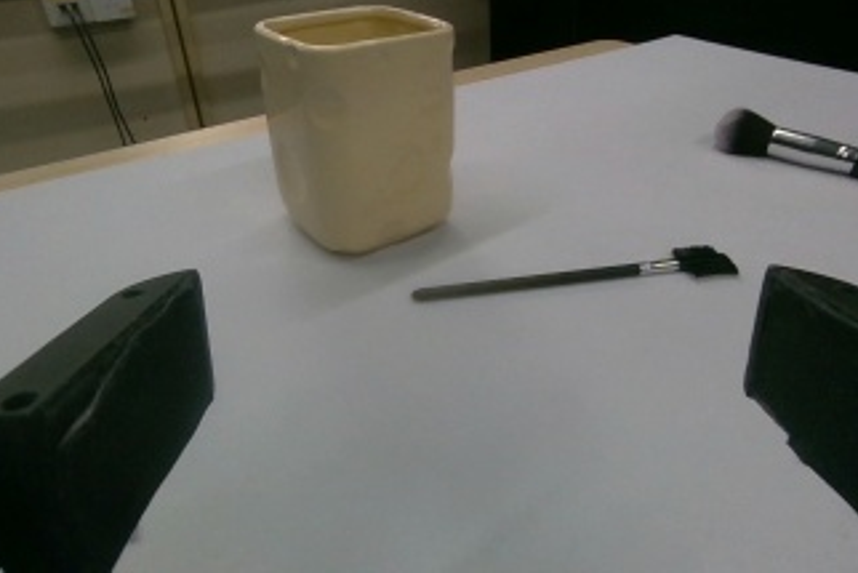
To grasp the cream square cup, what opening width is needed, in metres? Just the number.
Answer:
0.093
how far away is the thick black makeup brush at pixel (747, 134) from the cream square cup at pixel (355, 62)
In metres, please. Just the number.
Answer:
0.293
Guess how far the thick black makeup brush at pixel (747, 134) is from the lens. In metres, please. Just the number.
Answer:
0.396
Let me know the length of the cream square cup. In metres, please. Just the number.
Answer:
0.132
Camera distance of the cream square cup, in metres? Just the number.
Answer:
0.248
